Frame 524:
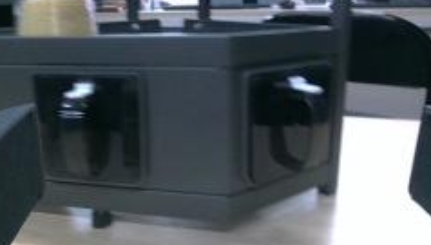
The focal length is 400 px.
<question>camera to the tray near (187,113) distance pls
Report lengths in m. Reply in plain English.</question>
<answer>Maybe 0.26 meters.</answer>
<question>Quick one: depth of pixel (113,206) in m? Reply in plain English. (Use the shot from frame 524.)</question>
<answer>Roughly 0.29 meters.</answer>
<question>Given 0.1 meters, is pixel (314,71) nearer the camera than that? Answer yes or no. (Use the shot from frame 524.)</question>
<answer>No</answer>
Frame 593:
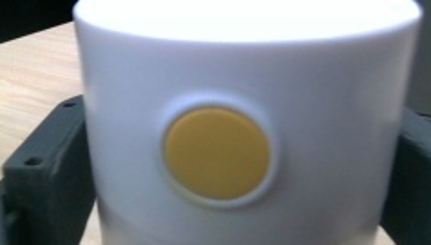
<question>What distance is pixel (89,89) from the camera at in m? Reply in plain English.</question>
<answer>Depth: 0.07 meters.</answer>
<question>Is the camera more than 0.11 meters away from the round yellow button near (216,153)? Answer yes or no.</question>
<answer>No</answer>
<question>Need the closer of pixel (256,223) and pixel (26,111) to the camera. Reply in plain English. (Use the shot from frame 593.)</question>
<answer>It's pixel (256,223).</answer>
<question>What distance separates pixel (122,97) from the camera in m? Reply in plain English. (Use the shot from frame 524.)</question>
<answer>Around 0.26 meters.</answer>
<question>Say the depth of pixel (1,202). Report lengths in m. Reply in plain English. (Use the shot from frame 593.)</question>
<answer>Maybe 0.06 meters.</answer>
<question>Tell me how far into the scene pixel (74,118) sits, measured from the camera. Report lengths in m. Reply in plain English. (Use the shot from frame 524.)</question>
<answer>Its depth is about 0.24 meters.</answer>
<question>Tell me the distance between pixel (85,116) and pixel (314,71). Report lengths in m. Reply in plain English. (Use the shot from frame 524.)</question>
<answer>It's about 0.16 meters.</answer>
